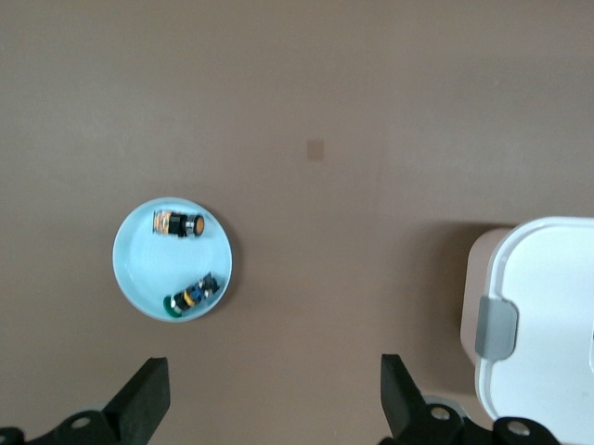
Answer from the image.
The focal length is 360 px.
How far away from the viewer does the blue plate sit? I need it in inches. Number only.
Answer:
21.9
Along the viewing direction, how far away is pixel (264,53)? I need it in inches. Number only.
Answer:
20.3
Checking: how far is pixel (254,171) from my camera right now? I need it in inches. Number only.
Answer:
20.9
